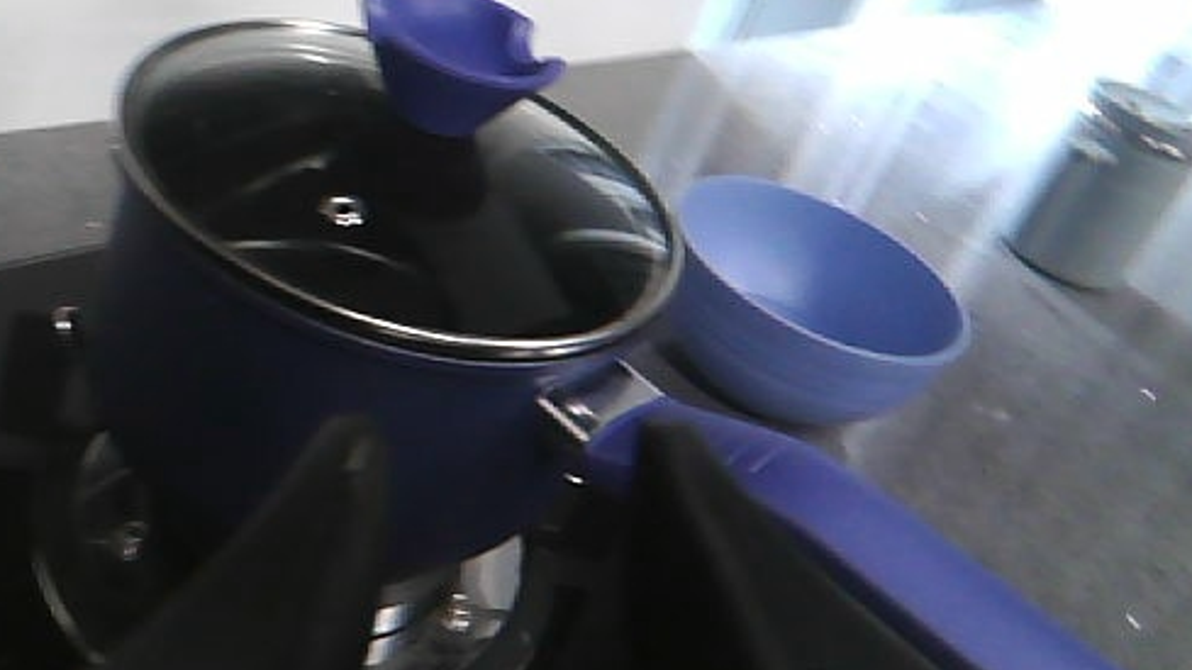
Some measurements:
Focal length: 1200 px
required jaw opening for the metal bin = 3 inches.
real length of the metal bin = 6 inches.
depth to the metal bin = 31 inches.
